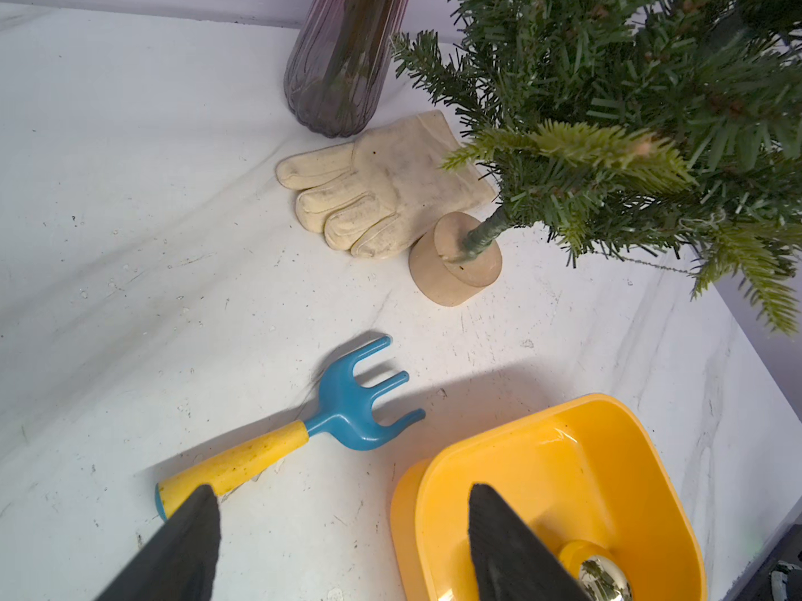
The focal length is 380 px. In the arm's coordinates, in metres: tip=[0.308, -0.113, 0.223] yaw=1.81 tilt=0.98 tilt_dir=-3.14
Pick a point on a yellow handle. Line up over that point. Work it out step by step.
Yellow handle: at (239, 463)
Going straight down, the gripper lands at: (254, 502)
Gap right in the image: about -0.015 m
Gap up in the image: about 0.021 m
Image right, in the arm's axes = (cos(yaw), sin(yaw)) = (cos(1.81), sin(1.81)) = (-0.237, 0.972)
Image up, in the arm's axes = (-sin(yaw), cos(yaw)) = (-0.972, -0.237)
Move = gap right * image right + gap up * image up = -0.015 * (-0.237, 0.972) + 0.021 * (-0.972, -0.237) = (-0.017, -0.020) m
Target = tip + move = (0.308, -0.113) + (-0.017, -0.020) = (0.291, -0.133) m
Distance to move = sqrt((-0.017)^2 + (-0.020)^2) = 0.026 m
Lined up already (within 0.02 m)? 0.026 >= 0.02, so no
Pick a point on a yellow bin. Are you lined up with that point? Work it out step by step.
Yellow bin: at (571, 463)
Going straight down, the gripper lands at: (254, 502)
Gap right in the image: about 0.301 m
Gap up in the image: about 0.031 m
Image right, in the arm's axes = (cos(yaw), sin(yaw)) = (cos(1.81), sin(1.81)) = (-0.237, 0.972)
Image up, in the arm's axes = (-sin(yaw), cos(yaw)) = (-0.972, -0.237)
Move = gap right * image right + gap up * image up = 0.301 * (-0.237, 0.972) + 0.031 * (-0.972, -0.237) = (-0.101, 0.285) m
Target = tip + move = (0.308, -0.113) + (-0.101, 0.285) = (0.207, 0.172) m
Distance to move = sqrt((-0.101)^2 + 0.285^2) = 0.302 m
Lined up (within 0.02 m)? 0.302 >= 0.02, so no
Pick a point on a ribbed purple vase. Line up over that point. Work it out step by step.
Ribbed purple vase: at (333, 79)
Going straight down, the gripper lands at: (254, 502)
Gap right in the image: about 0.027 m
Gap up in the image: about 0.339 m
Image right, in the arm's axes = (cos(yaw), sin(yaw)) = (cos(1.81), sin(1.81)) = (-0.237, 0.972)
Image up, in the arm's axes = (-sin(yaw), cos(yaw)) = (-0.972, -0.237)
Move = gap right * image right + gap up * image up = 0.027 * (-0.237, 0.972) + 0.339 * (-0.972, -0.237) = (-0.336, -0.054) m
Target = tip + move = (0.308, -0.113) + (-0.336, -0.054) = (-0.028, -0.167) m
Distance to move = sqrt((-0.336)^2 + (-0.054)^2) = 0.340 m
Lined up already (within 0.02 m)? 0.340 >= 0.02, so no
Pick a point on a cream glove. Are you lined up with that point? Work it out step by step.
Cream glove: at (378, 186)
Going straight down, the gripper lands at: (254, 502)
Gap right in the image: about 0.095 m
Gap up in the image: about 0.279 m
Image right, in the arm's axes = (cos(yaw), sin(yaw)) = (cos(1.81), sin(1.81)) = (-0.237, 0.972)
Image up, in the arm's axes = (-sin(yaw), cos(yaw)) = (-0.972, -0.237)
Move = gap right * image right + gap up * image up = 0.095 * (-0.237, 0.972) + 0.279 * (-0.972, -0.237) = (-0.294, 0.026) m
Target = tip + move = (0.308, -0.113) + (-0.294, 0.026) = (0.014, -0.087) m
Distance to move = sqrt((-0.294)^2 + 0.026^2) = 0.295 m
Lined up (within 0.02 m)? 0.295 >= 0.02, so no
